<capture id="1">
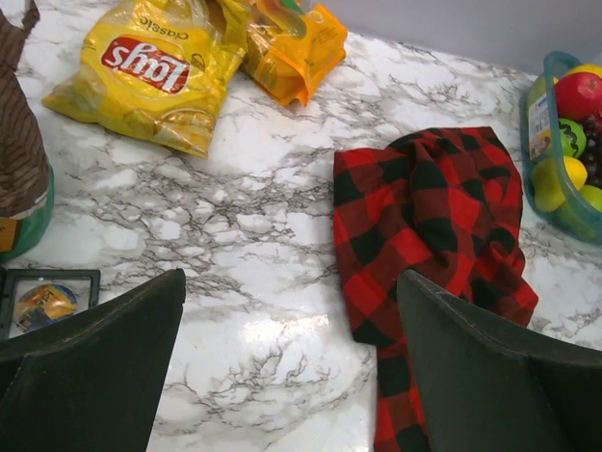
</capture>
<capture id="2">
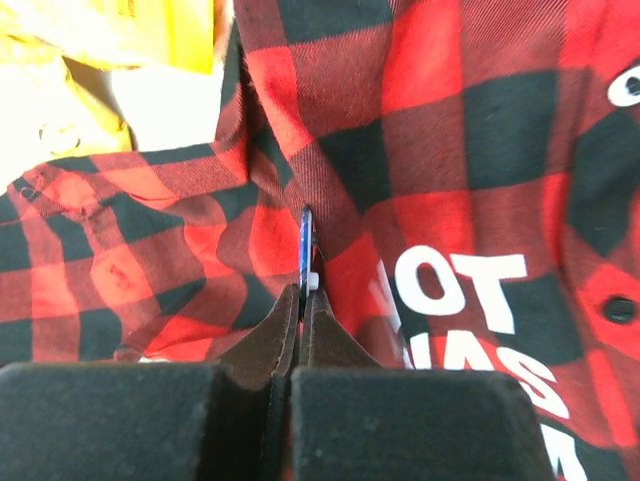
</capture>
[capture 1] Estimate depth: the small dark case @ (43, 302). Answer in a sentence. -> The small dark case @ (43, 302) is at a depth of 30.7cm.
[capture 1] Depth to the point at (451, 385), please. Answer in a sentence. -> From the look of it, the point at (451, 385) is 9.5cm from the camera.
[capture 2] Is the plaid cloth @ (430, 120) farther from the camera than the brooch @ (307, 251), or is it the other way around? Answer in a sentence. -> As for the plaid cloth @ (430, 120) and the brooch @ (307, 251), the farther away is the plaid cloth.
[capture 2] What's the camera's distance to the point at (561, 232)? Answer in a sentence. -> From the look of it, the point at (561, 232) is 14.9cm from the camera.
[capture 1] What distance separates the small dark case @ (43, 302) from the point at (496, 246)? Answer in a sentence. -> Taking depth into account, the small dark case @ (43, 302) and the point at (496, 246) are 48.6cm apart.
